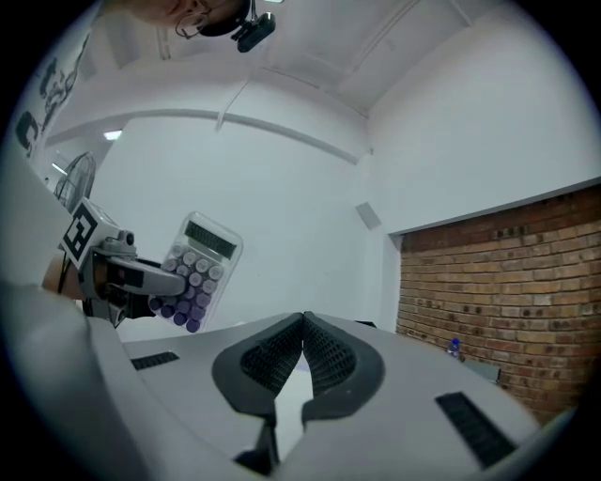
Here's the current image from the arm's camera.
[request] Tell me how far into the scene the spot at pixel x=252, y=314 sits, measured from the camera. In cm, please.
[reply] ~84.4 cm
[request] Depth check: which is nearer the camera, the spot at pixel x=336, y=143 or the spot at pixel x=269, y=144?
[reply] the spot at pixel x=269, y=144
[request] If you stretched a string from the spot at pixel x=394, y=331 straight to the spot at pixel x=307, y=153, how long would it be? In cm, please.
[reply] ~179.4 cm
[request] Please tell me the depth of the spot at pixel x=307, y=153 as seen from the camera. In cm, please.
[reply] ~119.6 cm
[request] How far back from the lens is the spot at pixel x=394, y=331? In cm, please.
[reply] ~99.5 cm
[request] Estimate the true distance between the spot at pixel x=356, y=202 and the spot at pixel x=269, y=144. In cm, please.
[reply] ~94.3 cm
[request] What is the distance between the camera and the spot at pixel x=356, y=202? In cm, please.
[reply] ~126.7 cm
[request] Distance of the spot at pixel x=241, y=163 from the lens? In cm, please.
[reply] ~97.4 cm
